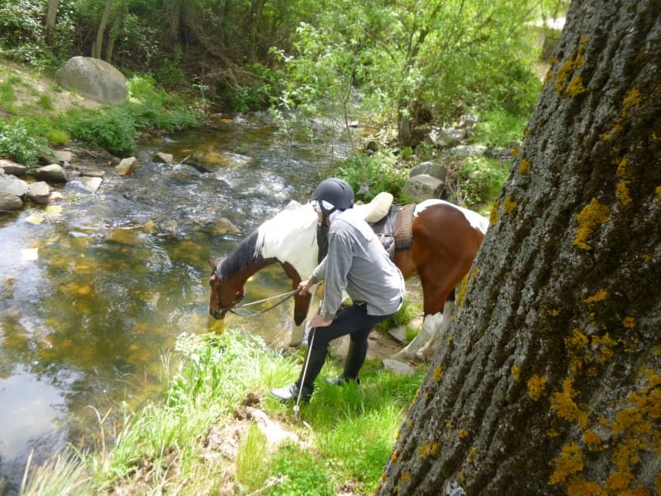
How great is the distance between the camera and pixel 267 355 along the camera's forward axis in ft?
14.6

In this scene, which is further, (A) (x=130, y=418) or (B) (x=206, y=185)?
(B) (x=206, y=185)

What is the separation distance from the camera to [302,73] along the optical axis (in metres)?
8.34

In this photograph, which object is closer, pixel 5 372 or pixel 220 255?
pixel 5 372

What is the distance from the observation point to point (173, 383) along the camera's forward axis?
3.70 meters

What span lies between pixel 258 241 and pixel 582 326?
402 centimetres

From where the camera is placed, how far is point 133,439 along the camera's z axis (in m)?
3.11

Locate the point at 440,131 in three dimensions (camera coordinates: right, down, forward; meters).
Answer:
(3.11, -3.30, 11.88)

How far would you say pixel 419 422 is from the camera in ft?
4.99

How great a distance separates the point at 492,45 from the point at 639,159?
11435 mm

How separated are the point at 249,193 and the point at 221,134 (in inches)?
191

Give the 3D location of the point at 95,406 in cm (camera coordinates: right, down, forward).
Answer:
(-230, 155, 413)

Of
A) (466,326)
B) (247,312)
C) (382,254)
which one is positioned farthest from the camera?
(247,312)

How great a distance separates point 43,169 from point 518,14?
1153cm

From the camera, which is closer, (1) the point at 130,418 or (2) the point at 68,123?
(1) the point at 130,418

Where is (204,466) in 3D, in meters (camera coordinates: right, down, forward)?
(-0.85, 1.48, 2.85)

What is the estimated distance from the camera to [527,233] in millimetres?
1136

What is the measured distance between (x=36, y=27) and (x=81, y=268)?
10587 millimetres

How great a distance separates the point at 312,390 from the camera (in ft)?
12.0

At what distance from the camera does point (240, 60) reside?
702 inches

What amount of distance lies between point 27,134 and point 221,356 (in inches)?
304

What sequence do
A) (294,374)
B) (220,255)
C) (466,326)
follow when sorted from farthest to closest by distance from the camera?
(220,255) > (294,374) > (466,326)

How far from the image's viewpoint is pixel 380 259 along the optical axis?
131 inches
